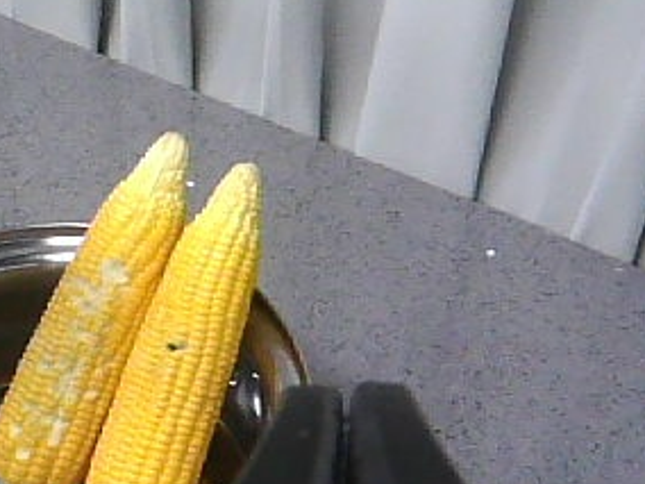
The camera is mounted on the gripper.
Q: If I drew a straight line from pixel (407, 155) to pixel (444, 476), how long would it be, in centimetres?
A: 74.7 centimetres
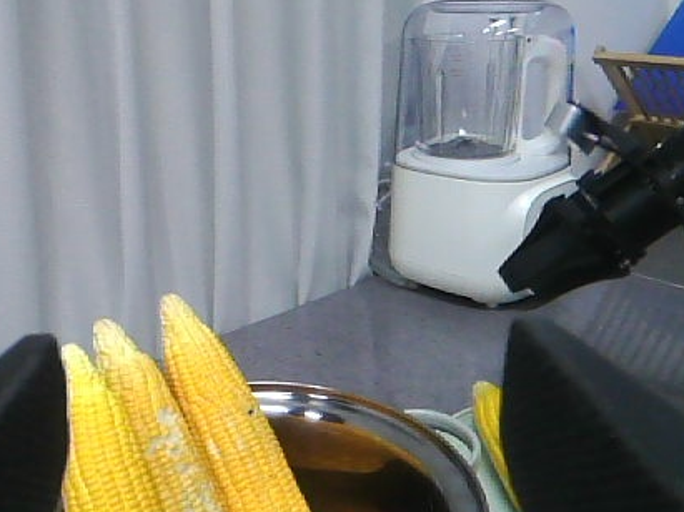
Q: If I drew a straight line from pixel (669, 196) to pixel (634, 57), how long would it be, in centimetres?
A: 74.4 centimetres
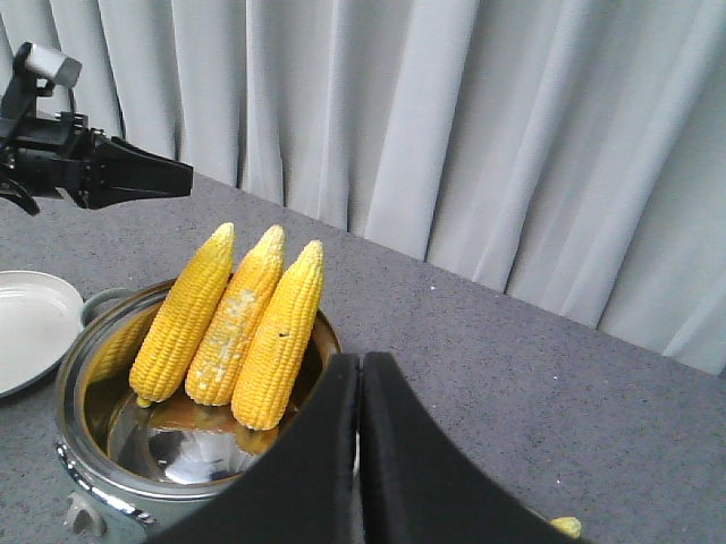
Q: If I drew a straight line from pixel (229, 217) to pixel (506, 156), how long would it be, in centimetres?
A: 42.5 centimetres
